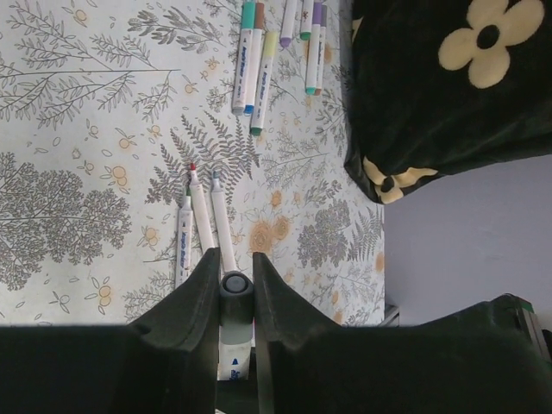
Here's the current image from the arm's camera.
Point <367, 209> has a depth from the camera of 67 cm.
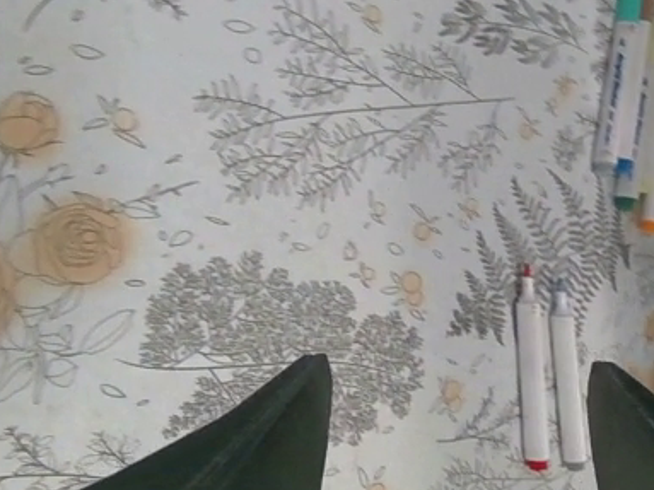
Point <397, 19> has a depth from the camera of 33 cm.
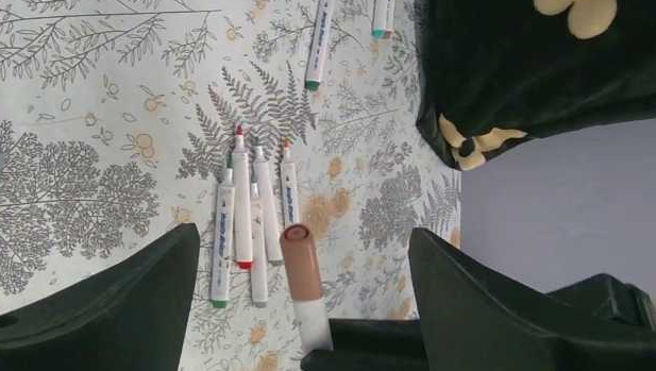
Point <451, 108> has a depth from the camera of 58 cm.
